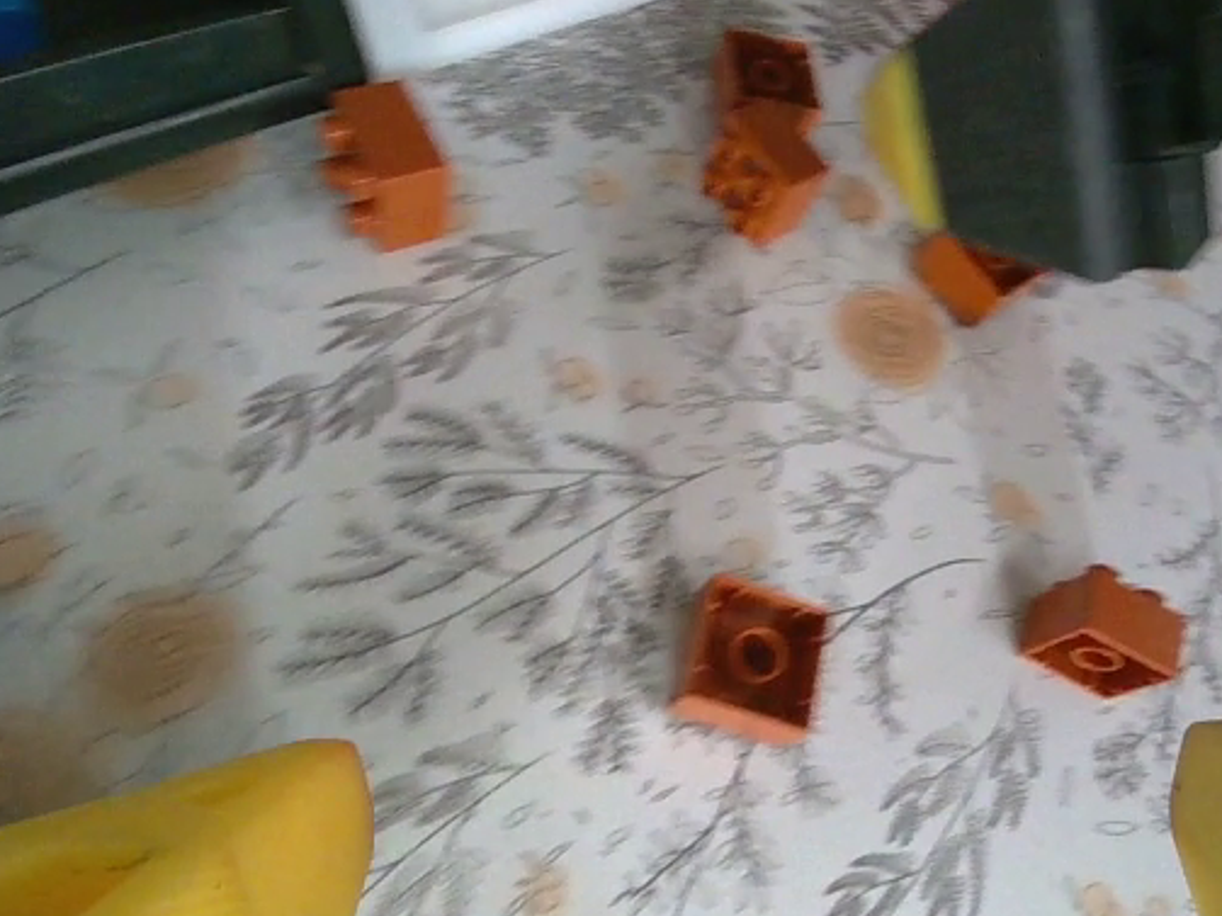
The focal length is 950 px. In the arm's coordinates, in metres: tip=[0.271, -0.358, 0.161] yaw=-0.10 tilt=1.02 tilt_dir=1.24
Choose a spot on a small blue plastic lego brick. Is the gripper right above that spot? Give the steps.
Small blue plastic lego brick: at (10, 37)
Going straight down, the gripper lands at: (551, 891)
Gap right in the picture ~ -0.151 m
Gap up in the picture ~ 0.176 m
Picture right, in the arm's axes = (cos(yaw), sin(yaw)) = (cos(-0.10), sin(-0.10)) = (0.995, -0.100)
Picture up, in the arm's axes = (-sin(yaw), cos(yaw)) = (0.100, 0.995)
Move = gap right * picture right + gap up * picture up = -0.151 * (0.995, -0.100) + 0.176 * (0.100, 0.995) = (-0.133, 0.190) m
Target = tip + move = (0.271, -0.358) + (-0.133, 0.190) = (0.138, -0.168) m
Distance to move = sqrt((-0.133)**2 + 0.190**2) = 0.232 m
Lined up (within 0.02 m)? 0.232 >= 0.02, so no
